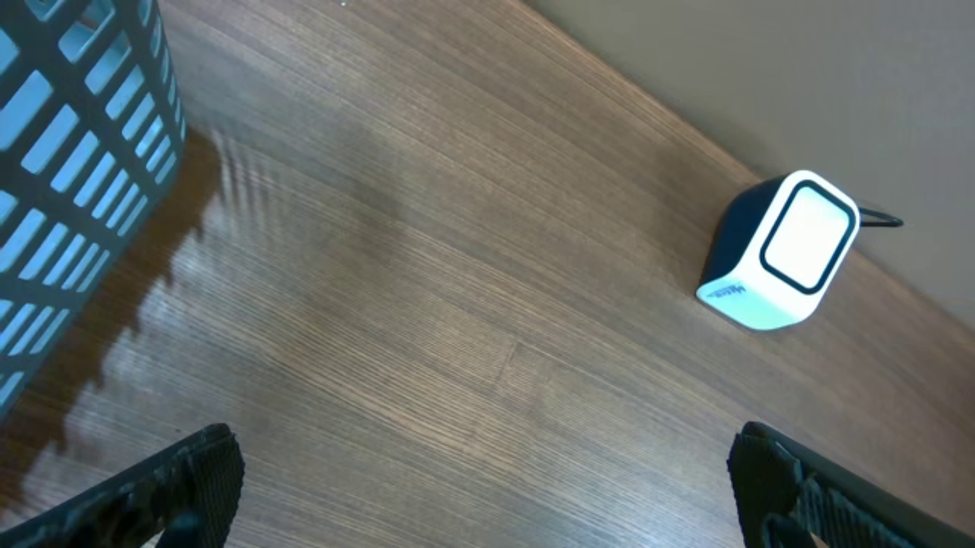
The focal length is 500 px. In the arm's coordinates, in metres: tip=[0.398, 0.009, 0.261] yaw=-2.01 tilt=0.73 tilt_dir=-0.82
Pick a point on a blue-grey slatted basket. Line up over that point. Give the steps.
Blue-grey slatted basket: pixel (93, 124)
Going straight down, the gripper lands at: (363, 399)
Gap right in the picture ≈ -0.128 m
Gap up in the picture ≈ 0.115 m
Picture right, in the arm's axes = (cos(yaw), sin(yaw)) = (cos(-2.01), sin(-2.01)) = (-0.425, -0.905)
Picture up, in the arm's axes = (-sin(yaw), cos(yaw)) = (0.905, -0.425)
Move = gap right × picture right + gap up × picture up = -0.128 × (-0.425, -0.905) + 0.115 × (0.905, -0.425) = (0.158, 0.067) m
Goal = tip + move = (0.398, 0.009) + (0.158, 0.067) = (0.556, 0.076) m
Length of the move = √(0.158² + 0.067²) = 0.172 m
Already lined up (within 0.02 m)? 0.172 ≥ 0.02, so no
